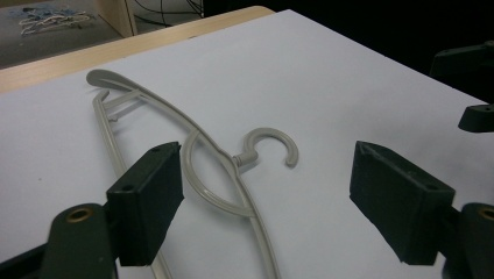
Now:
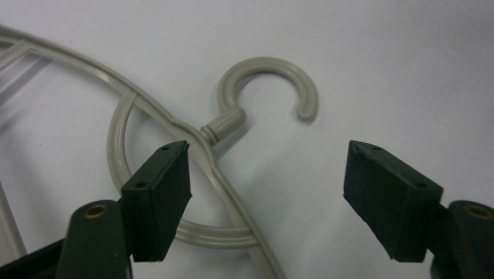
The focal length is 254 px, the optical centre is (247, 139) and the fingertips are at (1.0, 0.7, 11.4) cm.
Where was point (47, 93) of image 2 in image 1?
[142, 120]
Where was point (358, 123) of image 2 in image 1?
[322, 173]
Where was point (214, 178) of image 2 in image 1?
[237, 181]
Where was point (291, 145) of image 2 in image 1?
[280, 177]
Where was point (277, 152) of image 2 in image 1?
[272, 179]
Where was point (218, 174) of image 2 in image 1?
[240, 179]
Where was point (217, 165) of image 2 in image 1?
[240, 176]
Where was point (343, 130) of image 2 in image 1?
[312, 176]
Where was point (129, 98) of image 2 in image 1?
[195, 132]
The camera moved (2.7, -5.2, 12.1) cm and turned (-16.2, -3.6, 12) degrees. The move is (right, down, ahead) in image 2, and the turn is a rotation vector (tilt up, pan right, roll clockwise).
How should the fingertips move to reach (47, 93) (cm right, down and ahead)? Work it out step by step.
Same point in image 1: (142, 120)
Lens distortion: small
Corrected for the turn = (142, 120) rotated by (16.2, 3.6, -12) degrees = (146, 68)
Shift in x = 146 − 47 = 99 px
Pixels from centre = 146 − 247 = -101 px
Depth = (focal length × move right − pixels from centre × move ahead) / shift = (254 × 2.7 − (-101) × 12.1) / 99 = (685.8 − (-1222.1)) / 99 = 1907.9 / 99 = 19.3 cm
Right of the camera ≈ -15.4 cm
Down from the camera ≈ -3.6 cm
From the fingertips = (right, down, depth) − fingertips = (-15.4, -3.6, 19.3) − (1.0, 0.7, 11.4) = (-16.4, -4.3, 7.9) cm
Between the fingers? no
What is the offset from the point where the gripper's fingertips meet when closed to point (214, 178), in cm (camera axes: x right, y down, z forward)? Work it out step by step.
Same point in image 1: (237, 181)
Lens distortion: small
Corrected for the turn = (237, 181) rotated by (16.2, 3.6, -12) degrees = (254, 109)
Shift in y = 109 − 178 = -69 px
Pixels from centre = 109 − 139 = -30 px
Depth = (focal length × move down − pixels from centre × move ahead) / shift = (254 × (-5.2) − (-30) × 12.1) / (-69) = (-1320.8 − (-363)) / (-69) = -957.8 / (-69) = 13.9 cm
Right of the camera = (x − centre x) × depth / focal length = (214 − 247) × 13.9 / 254 = -1.8 cm
Down from the camera = (y − centre y) × depth / focal length = (178 − 139) × 13.9 / 254 = 2.1 cm
From the fingertips = (right, down, depth) − fingertips = (-1.8, 2.1, 13.9) − (1.0, 0.7, 11.4) = (-2.8, 1.4, 2.5) cm
Between the fingers? no
